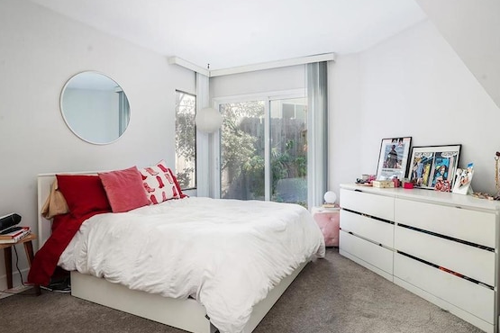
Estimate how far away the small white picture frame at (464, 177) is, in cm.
233.6
